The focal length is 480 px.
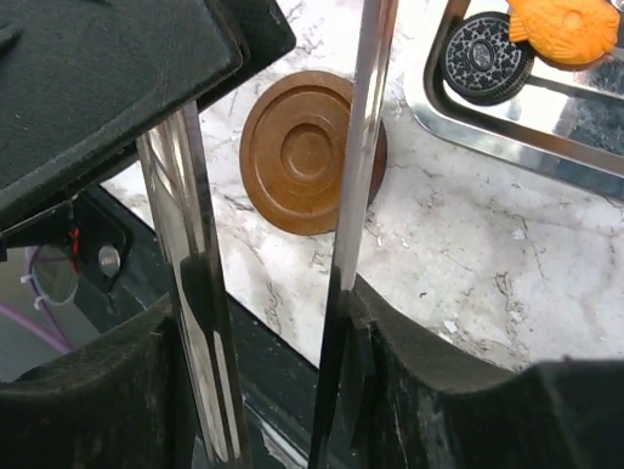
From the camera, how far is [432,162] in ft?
0.945

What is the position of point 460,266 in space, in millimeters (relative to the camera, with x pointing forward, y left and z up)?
(286, -88, -19)

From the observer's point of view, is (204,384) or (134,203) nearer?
(204,384)

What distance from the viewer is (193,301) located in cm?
10.1

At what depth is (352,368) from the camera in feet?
0.288

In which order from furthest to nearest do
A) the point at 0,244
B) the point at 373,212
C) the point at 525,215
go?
1. the point at 0,244
2. the point at 373,212
3. the point at 525,215

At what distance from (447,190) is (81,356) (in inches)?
9.49

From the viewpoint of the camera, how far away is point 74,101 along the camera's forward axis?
75 millimetres

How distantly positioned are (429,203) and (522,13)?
0.367 ft

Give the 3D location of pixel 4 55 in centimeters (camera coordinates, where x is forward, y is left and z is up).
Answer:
(7.4, 5.0, 2.9)

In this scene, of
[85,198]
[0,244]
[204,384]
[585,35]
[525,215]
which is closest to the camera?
[204,384]

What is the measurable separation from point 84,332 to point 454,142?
40.2 cm

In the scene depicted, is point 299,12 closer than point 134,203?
Yes

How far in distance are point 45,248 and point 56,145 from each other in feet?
1.609

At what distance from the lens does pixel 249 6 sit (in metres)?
0.094

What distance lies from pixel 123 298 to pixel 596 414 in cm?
45.5

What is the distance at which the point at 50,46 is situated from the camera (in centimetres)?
7.3

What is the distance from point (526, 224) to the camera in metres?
0.266

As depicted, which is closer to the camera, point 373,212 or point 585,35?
point 585,35

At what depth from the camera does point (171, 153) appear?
90mm

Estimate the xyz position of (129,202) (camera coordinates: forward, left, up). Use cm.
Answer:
(42.9, 16.7, 2.9)

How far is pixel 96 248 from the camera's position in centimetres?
44.9

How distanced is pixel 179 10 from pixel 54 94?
26 millimetres
